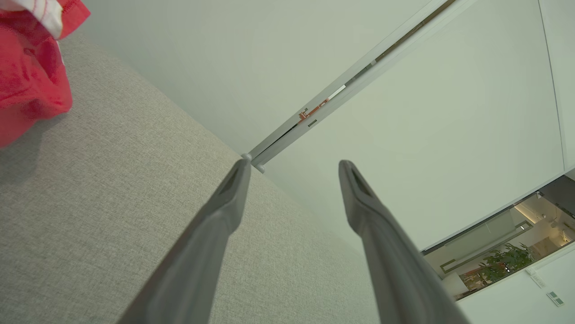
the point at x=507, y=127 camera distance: 80.9 cm
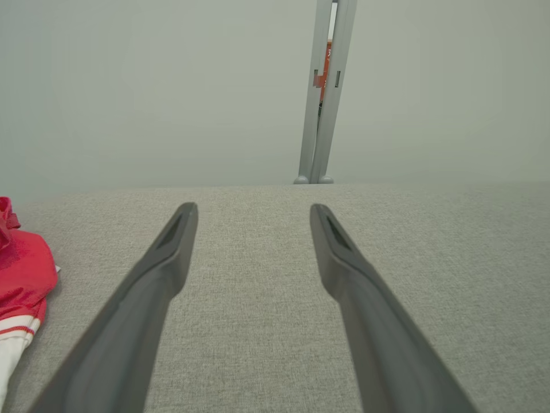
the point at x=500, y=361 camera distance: 21.1 cm
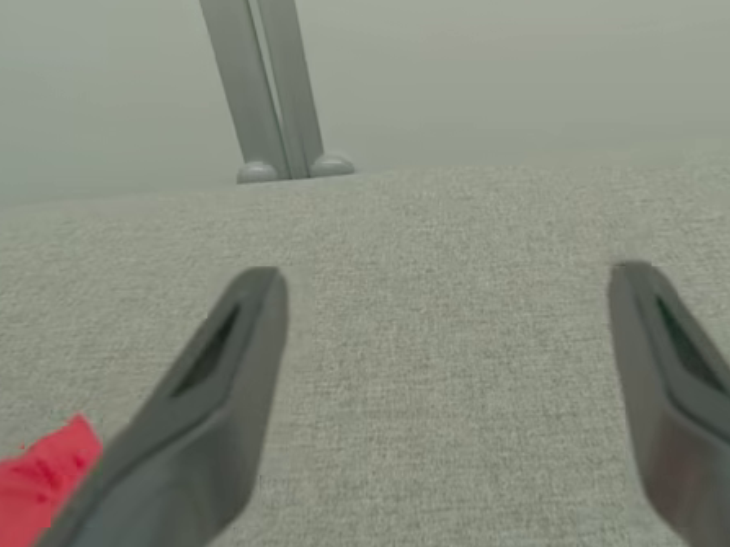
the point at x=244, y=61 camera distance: 68.2 cm
